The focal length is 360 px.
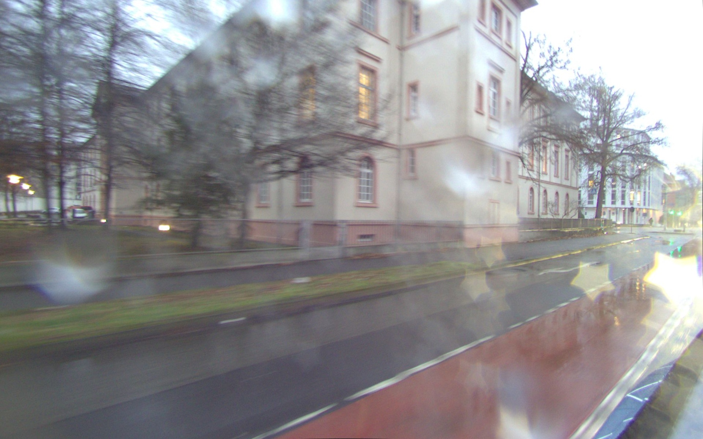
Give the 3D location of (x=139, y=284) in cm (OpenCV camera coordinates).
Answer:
(-414, 133, 726)

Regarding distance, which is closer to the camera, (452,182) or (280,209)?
(452,182)

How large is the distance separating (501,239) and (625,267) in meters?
7.30

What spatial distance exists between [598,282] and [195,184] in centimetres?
1370

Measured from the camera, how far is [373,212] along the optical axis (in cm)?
1737

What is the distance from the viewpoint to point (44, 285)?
684 centimetres

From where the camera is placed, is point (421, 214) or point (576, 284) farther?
point (421, 214)

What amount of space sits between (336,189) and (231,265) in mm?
7344

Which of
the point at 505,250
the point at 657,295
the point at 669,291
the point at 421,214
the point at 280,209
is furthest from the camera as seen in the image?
the point at 280,209

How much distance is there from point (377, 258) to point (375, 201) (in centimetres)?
615

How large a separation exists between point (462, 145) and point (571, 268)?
698cm

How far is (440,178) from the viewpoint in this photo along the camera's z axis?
16.9m

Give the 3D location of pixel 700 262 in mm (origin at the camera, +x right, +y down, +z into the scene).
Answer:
(11973, 1529, 12290)

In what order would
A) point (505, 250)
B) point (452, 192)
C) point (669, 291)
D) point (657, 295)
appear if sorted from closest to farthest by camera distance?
point (657, 295), point (669, 291), point (505, 250), point (452, 192)

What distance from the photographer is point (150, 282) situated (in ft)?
24.3

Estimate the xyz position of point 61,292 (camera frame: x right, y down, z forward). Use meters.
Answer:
(-5.08, 1.33, 6.48)

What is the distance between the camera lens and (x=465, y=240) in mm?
15825

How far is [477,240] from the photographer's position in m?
16.5

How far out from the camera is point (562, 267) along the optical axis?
1122 cm

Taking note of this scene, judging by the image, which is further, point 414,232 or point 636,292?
point 414,232

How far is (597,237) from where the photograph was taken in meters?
25.5

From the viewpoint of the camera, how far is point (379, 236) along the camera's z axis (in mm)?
17626

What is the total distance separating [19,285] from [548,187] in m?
38.0
